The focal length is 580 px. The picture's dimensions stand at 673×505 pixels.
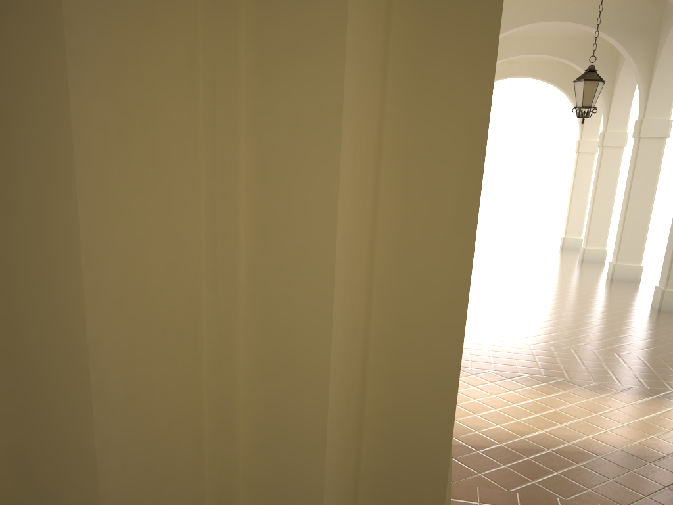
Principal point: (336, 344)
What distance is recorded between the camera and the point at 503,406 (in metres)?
6.16

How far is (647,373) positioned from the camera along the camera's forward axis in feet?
24.8

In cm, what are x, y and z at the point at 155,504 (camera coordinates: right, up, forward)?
(-47, -42, 150)

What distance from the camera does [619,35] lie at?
13769mm

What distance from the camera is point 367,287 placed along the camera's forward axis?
8.30 ft

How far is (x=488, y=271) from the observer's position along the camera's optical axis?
15.5 metres

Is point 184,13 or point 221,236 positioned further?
point 221,236

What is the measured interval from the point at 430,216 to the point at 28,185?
6.19 ft

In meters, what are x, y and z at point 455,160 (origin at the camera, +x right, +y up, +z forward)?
(0.53, 0.82, 2.56)

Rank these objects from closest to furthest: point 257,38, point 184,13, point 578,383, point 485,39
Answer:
point 184,13 → point 257,38 → point 485,39 → point 578,383

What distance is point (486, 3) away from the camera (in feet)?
7.79

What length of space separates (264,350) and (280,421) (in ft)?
0.84

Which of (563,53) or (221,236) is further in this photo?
(563,53)

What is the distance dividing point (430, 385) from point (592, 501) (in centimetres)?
235

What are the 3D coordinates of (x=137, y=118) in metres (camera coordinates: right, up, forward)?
(-0.42, 0.48, 1.23)

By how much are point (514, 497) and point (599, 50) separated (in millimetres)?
17484

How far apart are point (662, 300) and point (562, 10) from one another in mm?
7604

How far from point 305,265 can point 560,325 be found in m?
9.05

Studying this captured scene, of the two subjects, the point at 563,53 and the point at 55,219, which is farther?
the point at 563,53

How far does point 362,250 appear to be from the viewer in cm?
229

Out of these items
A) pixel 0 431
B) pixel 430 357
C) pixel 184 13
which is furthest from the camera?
pixel 430 357

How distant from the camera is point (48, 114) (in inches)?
40.5

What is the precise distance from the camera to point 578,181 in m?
21.7
